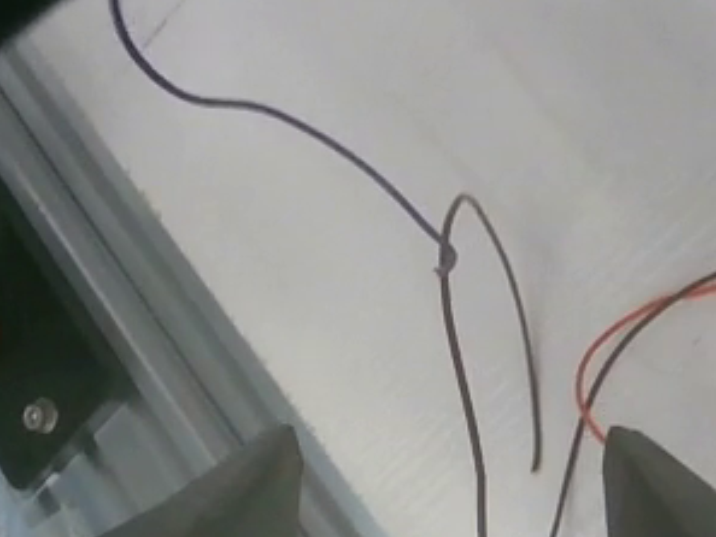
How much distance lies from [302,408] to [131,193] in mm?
113

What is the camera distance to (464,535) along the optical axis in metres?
0.293

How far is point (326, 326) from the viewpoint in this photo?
32.6 centimetres

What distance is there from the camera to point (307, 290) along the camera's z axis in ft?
1.088

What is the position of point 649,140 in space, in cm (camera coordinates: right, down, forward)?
(8.6, -3.8, 27.5)

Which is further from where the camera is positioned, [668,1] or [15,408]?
[15,408]

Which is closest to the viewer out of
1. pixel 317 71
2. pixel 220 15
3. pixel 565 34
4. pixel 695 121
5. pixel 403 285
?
pixel 695 121

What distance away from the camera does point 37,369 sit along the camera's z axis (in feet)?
1.246

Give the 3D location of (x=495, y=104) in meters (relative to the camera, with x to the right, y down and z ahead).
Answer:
(0.044, -0.052, 0.302)

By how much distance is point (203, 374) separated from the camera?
1.152 ft

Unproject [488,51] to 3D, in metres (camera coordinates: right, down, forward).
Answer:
(0.042, -0.069, 0.305)

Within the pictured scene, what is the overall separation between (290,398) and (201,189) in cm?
8.7

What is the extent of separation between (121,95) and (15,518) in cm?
17.6

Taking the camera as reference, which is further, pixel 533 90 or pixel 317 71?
pixel 317 71

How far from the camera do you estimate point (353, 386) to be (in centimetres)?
31.9

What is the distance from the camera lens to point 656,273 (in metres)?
0.270

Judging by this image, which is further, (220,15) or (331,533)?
(220,15)

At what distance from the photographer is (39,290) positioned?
0.383 metres

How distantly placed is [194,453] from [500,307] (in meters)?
0.131

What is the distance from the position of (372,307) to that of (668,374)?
0.334 feet

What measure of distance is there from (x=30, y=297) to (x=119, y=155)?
2.62 inches

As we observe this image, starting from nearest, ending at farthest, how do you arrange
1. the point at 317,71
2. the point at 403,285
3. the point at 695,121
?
1. the point at 695,121
2. the point at 403,285
3. the point at 317,71

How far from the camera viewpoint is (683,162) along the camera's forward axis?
269 mm
